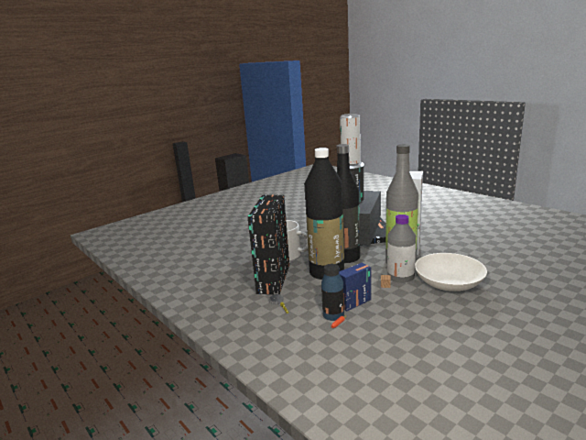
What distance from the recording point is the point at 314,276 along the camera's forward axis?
1.075m

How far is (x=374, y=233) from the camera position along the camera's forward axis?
1.267 metres

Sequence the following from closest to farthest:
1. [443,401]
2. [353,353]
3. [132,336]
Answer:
[443,401] < [353,353] < [132,336]

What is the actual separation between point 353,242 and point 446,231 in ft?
1.103

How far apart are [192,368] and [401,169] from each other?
1.586m

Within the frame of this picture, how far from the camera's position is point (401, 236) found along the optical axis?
99.1 cm

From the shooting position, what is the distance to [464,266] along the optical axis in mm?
1042

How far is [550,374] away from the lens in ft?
2.359

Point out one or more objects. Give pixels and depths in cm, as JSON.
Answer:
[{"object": "bottle", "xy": [401, 250], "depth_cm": 99.7}, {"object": "box", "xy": [356, 285], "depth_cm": 92.5}]

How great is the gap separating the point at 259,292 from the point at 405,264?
34.3cm

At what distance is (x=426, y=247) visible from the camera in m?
1.196

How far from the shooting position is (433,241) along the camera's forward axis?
1225 mm

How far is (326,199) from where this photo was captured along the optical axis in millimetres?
989

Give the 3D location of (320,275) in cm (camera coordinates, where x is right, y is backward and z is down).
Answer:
(6.6, -106.3, 13.5)

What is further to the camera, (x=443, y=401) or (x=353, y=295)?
(x=353, y=295)

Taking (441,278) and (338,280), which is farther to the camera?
(441,278)

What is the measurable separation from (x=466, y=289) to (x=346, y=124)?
20.30 inches

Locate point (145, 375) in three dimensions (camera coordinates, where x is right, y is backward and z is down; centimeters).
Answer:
(-71.5, -211.6, 75.1)
